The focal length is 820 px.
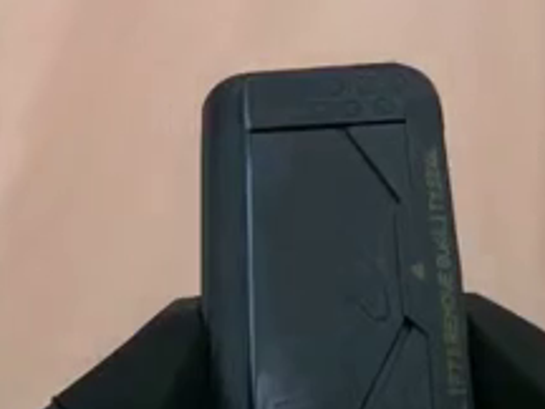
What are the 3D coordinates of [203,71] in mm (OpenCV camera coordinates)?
(-21, -39, 241)

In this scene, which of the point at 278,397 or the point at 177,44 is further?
the point at 177,44

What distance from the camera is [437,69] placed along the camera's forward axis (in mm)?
237

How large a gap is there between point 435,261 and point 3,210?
16.0 centimetres

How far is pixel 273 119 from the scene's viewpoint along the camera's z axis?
10.3cm

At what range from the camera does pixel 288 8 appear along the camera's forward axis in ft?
0.817

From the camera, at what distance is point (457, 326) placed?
0.092m

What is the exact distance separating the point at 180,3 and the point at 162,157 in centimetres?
5.4

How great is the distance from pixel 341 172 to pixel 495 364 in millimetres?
29

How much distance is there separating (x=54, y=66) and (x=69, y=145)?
28mm

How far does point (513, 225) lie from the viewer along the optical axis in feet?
1.224

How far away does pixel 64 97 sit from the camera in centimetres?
24.0

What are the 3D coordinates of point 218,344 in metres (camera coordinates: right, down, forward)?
(-0.006, 0.016, 0.093)

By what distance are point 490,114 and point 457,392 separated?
0.327 m

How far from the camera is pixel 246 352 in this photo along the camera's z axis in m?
0.092

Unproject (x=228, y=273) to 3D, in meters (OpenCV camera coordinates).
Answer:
(-0.005, 0.008, 0.096)

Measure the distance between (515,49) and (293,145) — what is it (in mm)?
341

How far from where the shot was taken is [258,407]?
0.292 ft

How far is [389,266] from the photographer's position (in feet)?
0.310
